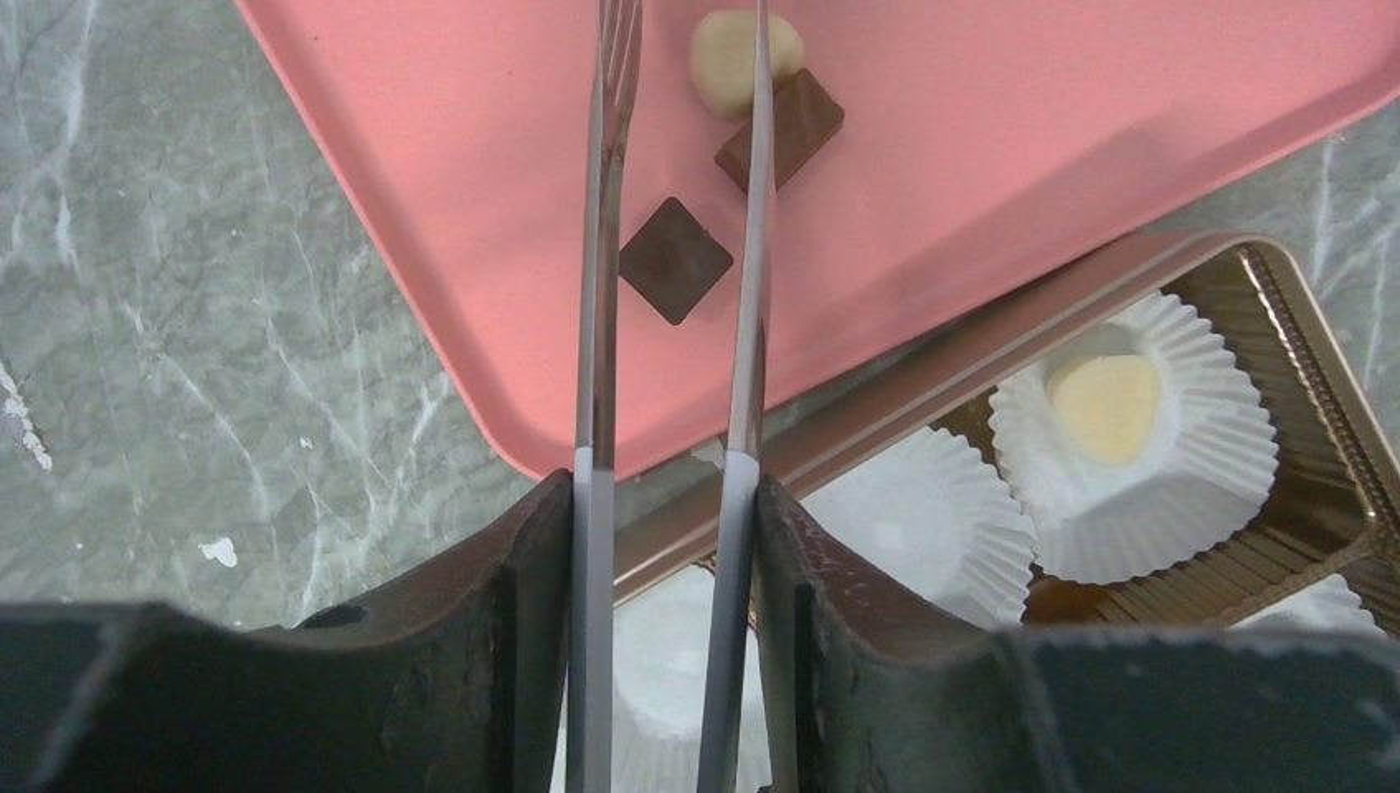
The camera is 231 millimetres above the table.
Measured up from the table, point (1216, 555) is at 30 millimetres.
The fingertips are 89 millimetres off the table.
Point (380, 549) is 0 millimetres above the table.
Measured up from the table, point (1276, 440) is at 32 millimetres.
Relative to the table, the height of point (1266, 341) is 42 millimetres.
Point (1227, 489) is 21 millimetres above the table.
